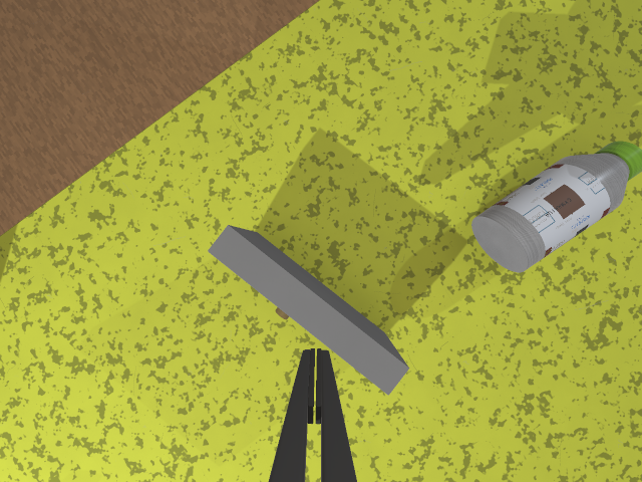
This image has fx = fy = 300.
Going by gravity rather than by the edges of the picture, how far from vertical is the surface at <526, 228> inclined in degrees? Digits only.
78
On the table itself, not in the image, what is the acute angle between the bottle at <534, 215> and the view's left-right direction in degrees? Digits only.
34
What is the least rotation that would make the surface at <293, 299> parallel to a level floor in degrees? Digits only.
0
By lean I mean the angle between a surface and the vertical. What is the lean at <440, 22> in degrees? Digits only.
90
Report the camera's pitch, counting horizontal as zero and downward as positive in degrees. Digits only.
88
